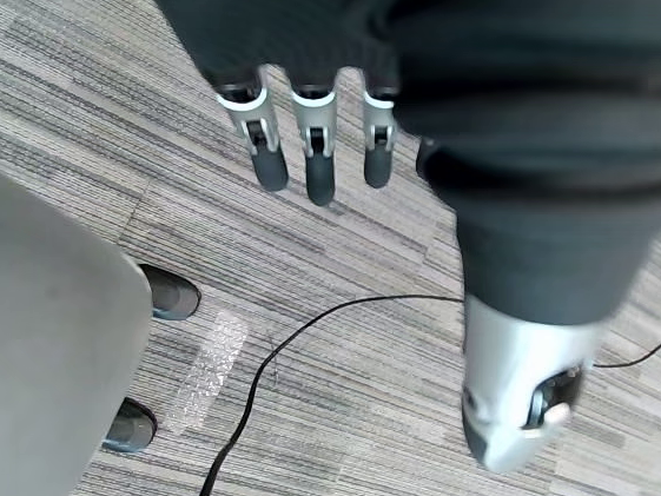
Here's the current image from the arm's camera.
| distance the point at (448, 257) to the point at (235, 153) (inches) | 17 |
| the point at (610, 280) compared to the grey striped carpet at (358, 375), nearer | point at (610, 280) |
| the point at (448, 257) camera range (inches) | 27 |
